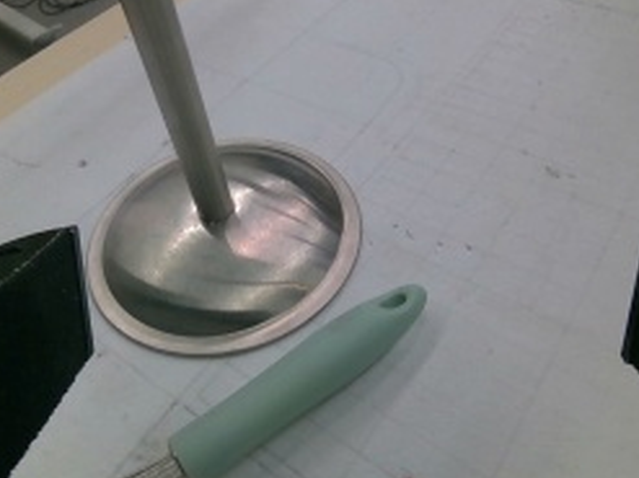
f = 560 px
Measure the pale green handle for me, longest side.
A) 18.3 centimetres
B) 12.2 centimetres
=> B
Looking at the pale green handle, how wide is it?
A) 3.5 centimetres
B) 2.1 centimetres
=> B
